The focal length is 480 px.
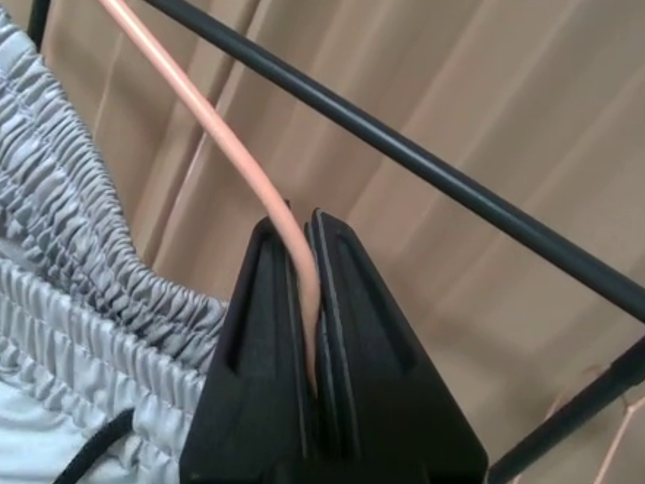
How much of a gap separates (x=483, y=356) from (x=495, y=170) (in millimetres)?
304

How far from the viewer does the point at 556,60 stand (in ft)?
2.00

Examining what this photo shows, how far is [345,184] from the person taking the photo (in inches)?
29.45

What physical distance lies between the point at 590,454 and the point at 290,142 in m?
0.70

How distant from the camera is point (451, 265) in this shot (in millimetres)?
754

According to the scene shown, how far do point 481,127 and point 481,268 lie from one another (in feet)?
0.68

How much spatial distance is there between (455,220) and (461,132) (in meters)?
0.13

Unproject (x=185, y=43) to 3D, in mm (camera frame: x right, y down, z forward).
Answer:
(-213, -309, 722)

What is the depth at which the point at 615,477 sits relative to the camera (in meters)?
0.83

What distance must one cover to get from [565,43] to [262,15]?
15.21 inches

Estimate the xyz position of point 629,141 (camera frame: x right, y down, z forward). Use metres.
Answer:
(0.371, -0.122, 0.622)

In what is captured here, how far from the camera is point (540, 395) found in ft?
2.61

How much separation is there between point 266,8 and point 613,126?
0.47 meters

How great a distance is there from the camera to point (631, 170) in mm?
634

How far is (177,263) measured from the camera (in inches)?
36.16

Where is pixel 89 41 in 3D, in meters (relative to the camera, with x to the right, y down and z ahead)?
(-0.402, -0.348, 0.786)

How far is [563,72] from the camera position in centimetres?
61.4

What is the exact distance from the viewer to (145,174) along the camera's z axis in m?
0.84
